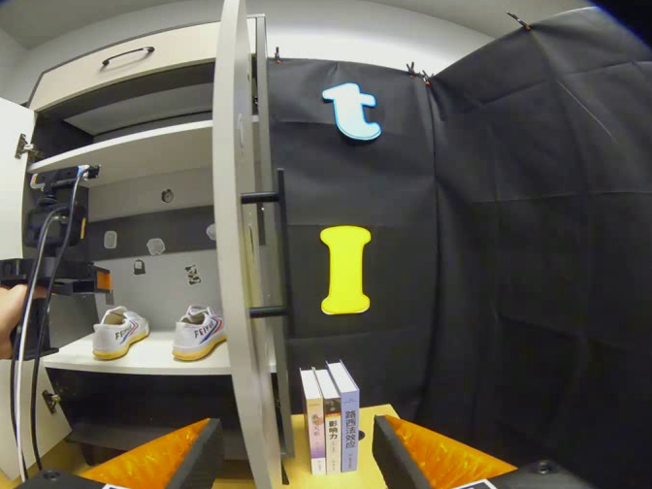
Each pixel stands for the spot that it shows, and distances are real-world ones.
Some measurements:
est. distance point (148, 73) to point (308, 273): 82.4cm
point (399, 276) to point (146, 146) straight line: 93.4cm
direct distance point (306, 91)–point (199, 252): 81.6cm
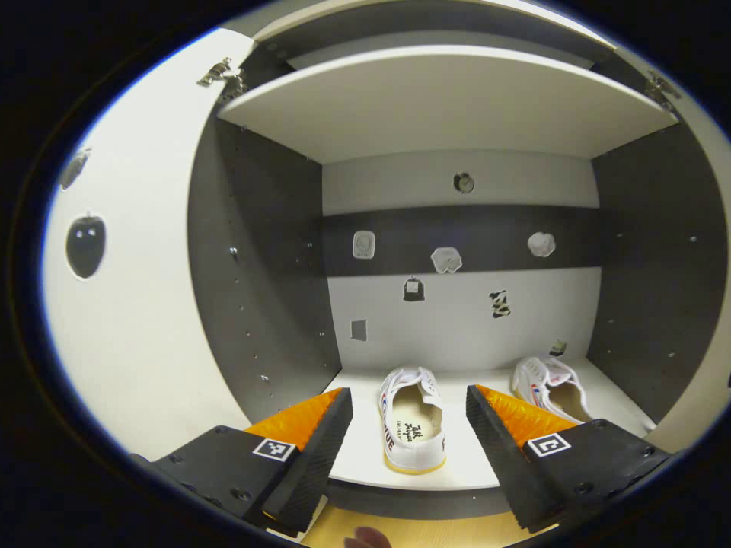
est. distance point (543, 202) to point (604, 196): 12.0cm
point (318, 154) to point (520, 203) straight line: 33.9cm
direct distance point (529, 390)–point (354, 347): 30.7cm
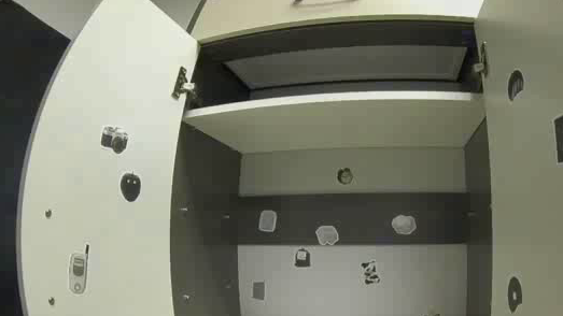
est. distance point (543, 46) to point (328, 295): 64.4cm
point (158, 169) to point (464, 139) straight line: 55.1cm
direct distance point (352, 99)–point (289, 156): 32.0cm
